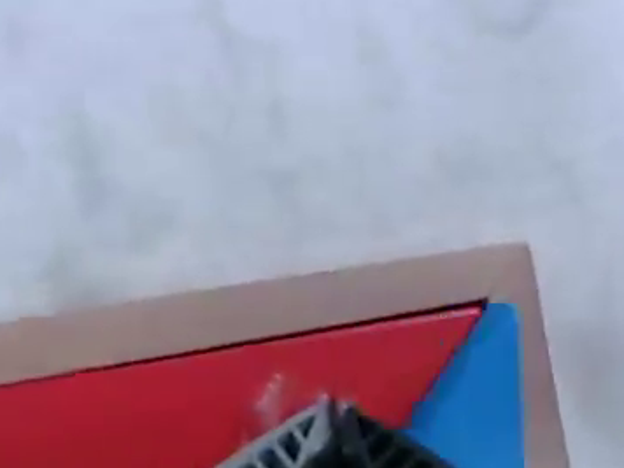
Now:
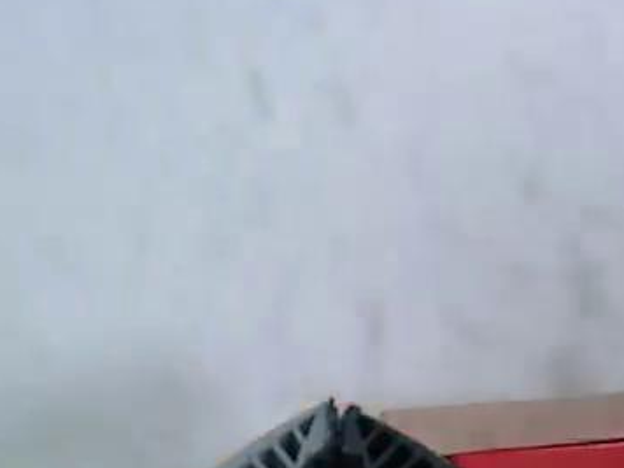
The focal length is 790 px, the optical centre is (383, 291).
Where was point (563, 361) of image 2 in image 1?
[88, 270]
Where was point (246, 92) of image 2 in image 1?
out of view
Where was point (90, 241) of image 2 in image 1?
out of view
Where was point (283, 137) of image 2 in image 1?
out of view
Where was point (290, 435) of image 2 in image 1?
on the gripper
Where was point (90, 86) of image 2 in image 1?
out of view
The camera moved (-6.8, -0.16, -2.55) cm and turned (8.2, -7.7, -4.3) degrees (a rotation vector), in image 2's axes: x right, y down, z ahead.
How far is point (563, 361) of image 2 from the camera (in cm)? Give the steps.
Same point in image 1: (88, 270)
Lens distortion: small
With the camera's turn undone = (88, 270) rotated by (-8.2, 7.7, 4.3) degrees = (201, 365)
Shift in x = 201 - 563 = -362 px
Pixels from centre = 201 - 383 = -182 px
Depth = (focal length * move right - pixels from centre * move ahead) / shift = (790 * (-6.8) - (-182) * (-2.55)) / (-362) = (-5372 - 464.1) / (-362) = -5836.1 / (-362) = 16.1 cm
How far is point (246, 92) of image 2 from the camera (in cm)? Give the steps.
Same point in image 1: out of view, so can't triangulate
Depth by eye ~ 16.8 cm
